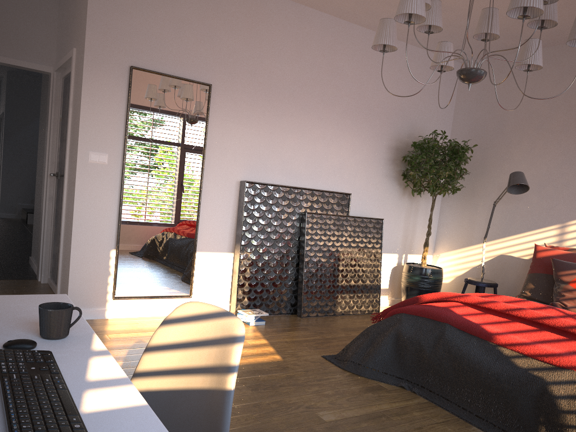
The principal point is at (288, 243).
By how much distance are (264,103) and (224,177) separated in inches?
30.8

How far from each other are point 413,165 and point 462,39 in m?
1.34

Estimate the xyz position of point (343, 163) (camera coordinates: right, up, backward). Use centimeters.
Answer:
(58, 82, -515)

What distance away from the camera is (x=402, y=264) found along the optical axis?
5.84 metres

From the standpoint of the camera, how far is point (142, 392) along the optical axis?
1.36m

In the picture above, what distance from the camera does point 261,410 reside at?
270 centimetres

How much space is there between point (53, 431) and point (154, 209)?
3.46 metres

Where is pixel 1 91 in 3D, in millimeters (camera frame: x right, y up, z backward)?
(-6275, 3322, -10927)

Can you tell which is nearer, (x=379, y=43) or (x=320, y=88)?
(x=379, y=43)

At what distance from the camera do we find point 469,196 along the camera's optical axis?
18.7 feet

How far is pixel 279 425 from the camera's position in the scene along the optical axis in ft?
8.36

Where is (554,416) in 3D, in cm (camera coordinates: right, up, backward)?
(133, -86, -248)

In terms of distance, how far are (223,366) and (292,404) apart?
178cm

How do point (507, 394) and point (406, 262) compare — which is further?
point (406, 262)

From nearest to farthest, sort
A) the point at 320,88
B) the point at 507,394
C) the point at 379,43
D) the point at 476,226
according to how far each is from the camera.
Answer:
the point at 507,394 < the point at 379,43 < the point at 320,88 < the point at 476,226

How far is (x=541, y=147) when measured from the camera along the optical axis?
501 cm

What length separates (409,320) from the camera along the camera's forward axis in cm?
340

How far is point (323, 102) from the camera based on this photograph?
490 cm

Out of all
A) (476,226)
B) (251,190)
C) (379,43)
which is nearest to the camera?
(379,43)

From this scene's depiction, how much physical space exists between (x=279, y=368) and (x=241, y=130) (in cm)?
219

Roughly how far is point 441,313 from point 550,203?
2.44m

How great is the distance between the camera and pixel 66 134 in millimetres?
4470

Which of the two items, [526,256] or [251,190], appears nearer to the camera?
[251,190]
